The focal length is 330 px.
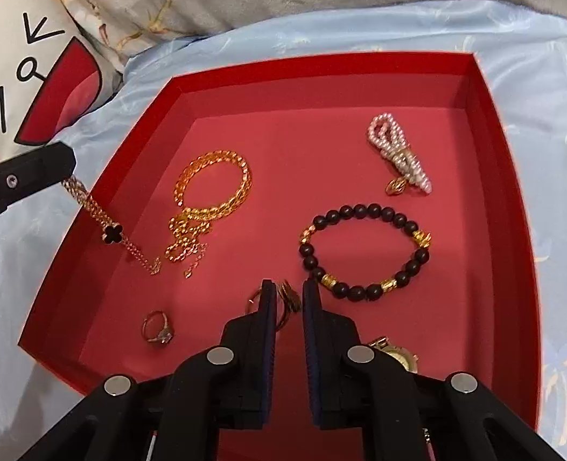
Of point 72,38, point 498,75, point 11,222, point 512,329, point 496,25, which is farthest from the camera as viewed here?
point 72,38

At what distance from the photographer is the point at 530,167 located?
17.0 cm

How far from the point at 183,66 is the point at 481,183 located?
313 mm

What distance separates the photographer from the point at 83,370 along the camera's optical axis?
0.566ft

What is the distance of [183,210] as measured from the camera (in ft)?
0.74

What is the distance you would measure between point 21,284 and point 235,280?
22.3 centimetres

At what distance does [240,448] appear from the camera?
0.437 feet

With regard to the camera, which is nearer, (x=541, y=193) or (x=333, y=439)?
(x=333, y=439)

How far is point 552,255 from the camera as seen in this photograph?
0.14 m

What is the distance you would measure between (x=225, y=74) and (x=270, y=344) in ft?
0.74

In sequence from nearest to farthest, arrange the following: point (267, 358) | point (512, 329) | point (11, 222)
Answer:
point (267, 358), point (512, 329), point (11, 222)

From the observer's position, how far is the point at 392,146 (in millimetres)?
197

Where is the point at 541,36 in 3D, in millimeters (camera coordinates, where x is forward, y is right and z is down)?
(187, 226, -164)

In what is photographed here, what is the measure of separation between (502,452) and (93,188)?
237 mm

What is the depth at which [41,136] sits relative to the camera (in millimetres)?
385

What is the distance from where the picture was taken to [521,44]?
0.618ft

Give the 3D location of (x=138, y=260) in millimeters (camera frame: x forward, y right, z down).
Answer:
(212, -99, 22)

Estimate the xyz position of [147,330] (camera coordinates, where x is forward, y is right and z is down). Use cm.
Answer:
(18.2, -8.1, 6.1)

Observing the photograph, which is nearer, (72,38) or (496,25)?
(496,25)

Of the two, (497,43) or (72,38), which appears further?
(72,38)

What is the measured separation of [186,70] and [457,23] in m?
0.28

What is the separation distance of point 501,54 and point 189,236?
27.2 cm

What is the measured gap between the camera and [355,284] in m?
0.17
